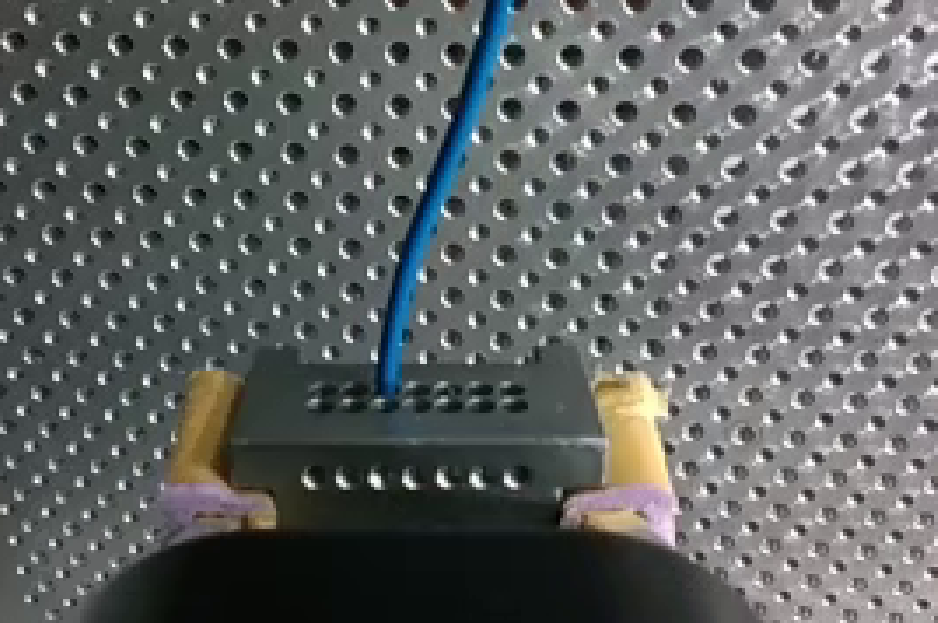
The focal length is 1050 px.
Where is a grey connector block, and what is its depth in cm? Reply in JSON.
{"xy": [467, 453], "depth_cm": 11.2}
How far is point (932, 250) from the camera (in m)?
0.384
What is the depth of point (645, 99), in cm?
36.8
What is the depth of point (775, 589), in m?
0.474
